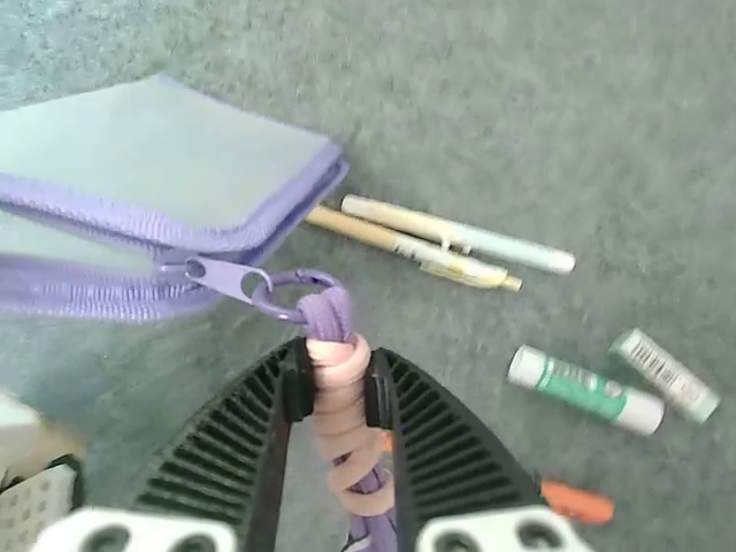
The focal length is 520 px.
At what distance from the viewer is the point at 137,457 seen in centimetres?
28.6

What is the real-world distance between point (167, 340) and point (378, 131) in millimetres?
180

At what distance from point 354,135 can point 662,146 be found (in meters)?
0.197

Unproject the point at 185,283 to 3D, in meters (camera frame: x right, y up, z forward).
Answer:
(-0.059, -0.002, 0.157)

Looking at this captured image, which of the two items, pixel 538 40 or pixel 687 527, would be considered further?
pixel 538 40

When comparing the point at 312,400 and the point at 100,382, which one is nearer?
the point at 312,400

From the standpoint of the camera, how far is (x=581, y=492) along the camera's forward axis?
10.93 inches

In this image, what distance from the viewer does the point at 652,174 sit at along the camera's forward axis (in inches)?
12.96

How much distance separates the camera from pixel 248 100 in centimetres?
33.1

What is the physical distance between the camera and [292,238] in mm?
313

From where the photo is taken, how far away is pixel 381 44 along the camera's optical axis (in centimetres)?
34.3

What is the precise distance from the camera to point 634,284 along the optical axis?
12.34 inches

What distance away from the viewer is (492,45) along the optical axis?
0.346 m

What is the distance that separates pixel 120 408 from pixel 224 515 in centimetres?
24.6

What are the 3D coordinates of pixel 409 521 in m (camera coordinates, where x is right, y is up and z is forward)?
(0.004, -0.037, 0.078)

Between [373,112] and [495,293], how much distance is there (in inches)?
5.46
